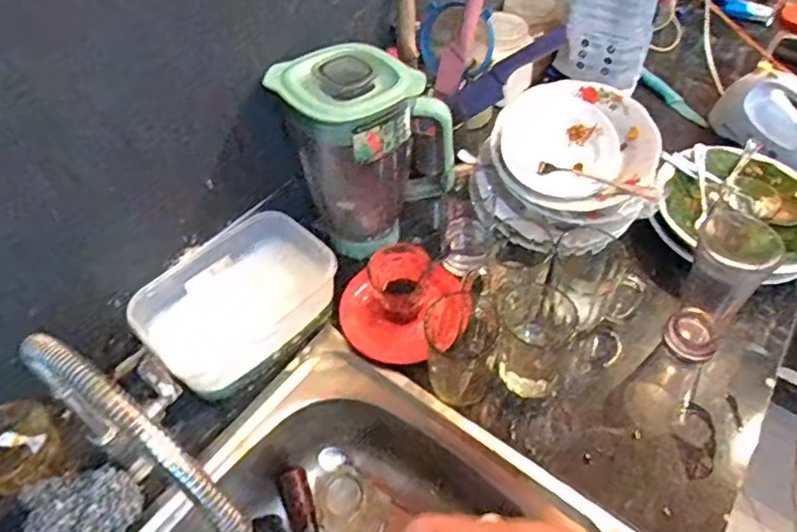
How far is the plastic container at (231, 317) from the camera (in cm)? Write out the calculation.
Endpoints: (161, 362), (322, 241)
Physical size ≈ 22.5 cm
Size in the image = √((322 − 161)² + (362 − 241)²) = 201 px
Focal length ≈ 600 px
Depth = focal length × physical size ÷ size in the image = 600 × 22.5 ÷ 201 = 67.2 cm
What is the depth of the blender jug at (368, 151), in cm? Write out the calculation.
Endpoints: (313, 51), (394, 243)
Physical size ≈ 24.9 cm
Size in the image = √((394 − 313)² + (243 − 51)²) = 208 px
Depth = focal length × physical size ÷ size in the image = 600 × 24.9 ÷ 208 = 71.8 cm
